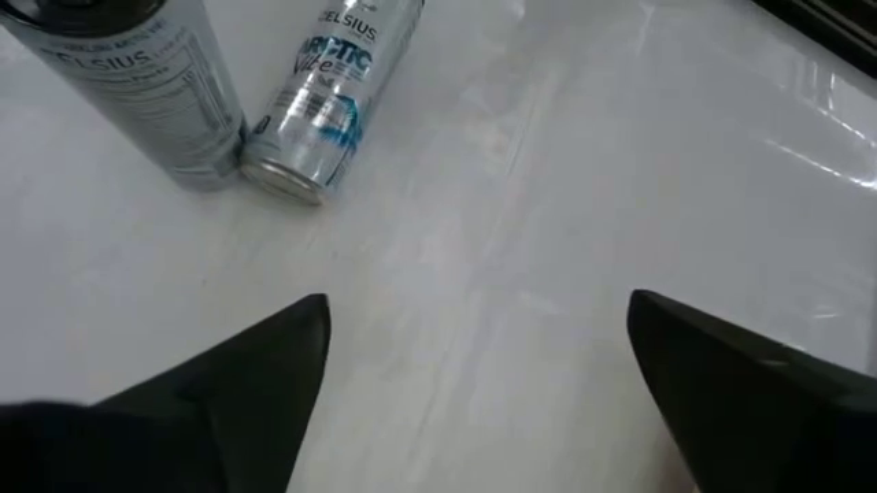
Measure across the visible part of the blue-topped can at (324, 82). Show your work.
Real size ≈ 4.9 cm
Endpoints: (295, 66), (370, 109)
Apparent size = √((370 - 295)² + (109 - 66)²) = 86 px
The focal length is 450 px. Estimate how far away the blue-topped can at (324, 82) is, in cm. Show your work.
Depth = focal length × real size / apparent size = 450 × 4.9 / 86 = 25.6 cm
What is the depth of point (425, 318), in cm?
30.3
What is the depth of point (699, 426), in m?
0.083
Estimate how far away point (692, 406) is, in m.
0.085
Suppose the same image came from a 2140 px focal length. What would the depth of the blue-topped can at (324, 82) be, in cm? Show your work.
Depth = focal length × real size / apparent size = 2140 × 4.9 / 86 = 121.9 cm
